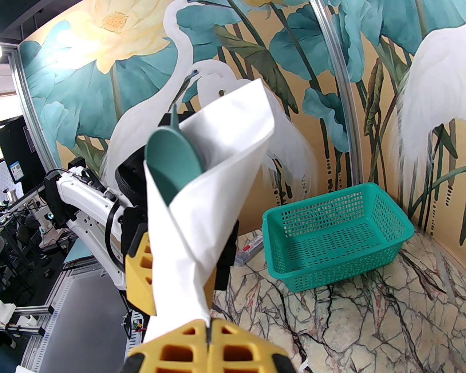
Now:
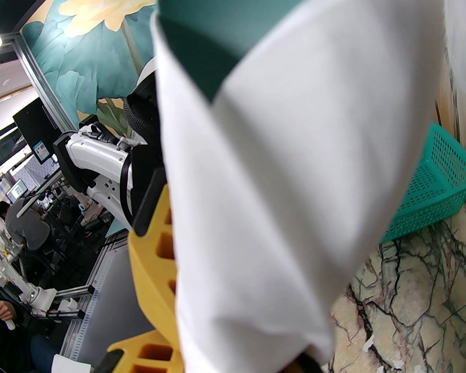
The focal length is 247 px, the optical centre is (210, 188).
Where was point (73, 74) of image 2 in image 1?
[59, 106]
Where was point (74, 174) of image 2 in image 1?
[59, 207]
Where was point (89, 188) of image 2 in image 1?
[70, 220]
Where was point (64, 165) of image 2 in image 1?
[52, 198]
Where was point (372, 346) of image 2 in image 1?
[307, 367]
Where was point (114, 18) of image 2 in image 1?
[106, 60]
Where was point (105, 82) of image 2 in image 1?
[87, 120]
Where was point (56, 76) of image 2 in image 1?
[42, 103]
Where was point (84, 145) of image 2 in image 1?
[74, 185]
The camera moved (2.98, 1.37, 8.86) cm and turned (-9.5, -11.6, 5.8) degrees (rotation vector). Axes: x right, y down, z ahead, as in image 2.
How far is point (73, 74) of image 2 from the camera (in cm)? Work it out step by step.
Match in image 1: (59, 106)
Lens distortion: too large to triangulate
Depth by eye ≈ 58.2 cm
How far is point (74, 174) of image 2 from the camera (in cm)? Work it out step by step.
Match in image 1: (59, 207)
Lens distortion: too large to triangulate
Depth by eye ≈ 36.4 cm
